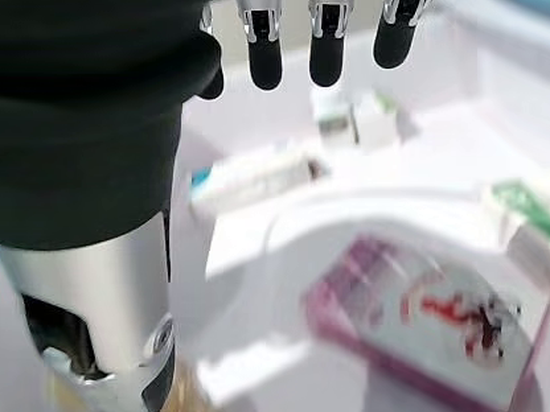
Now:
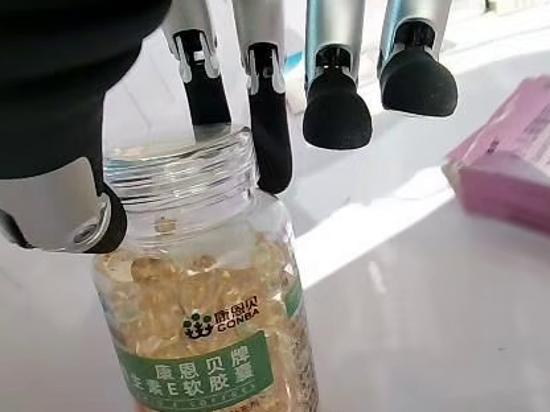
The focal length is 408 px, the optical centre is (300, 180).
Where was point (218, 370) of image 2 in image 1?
out of view
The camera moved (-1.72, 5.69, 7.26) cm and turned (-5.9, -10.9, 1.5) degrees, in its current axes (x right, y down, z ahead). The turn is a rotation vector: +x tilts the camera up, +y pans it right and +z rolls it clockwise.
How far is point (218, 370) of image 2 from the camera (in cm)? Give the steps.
Same point in image 1: out of view, so can't triangulate
Depth: about 8.9 cm
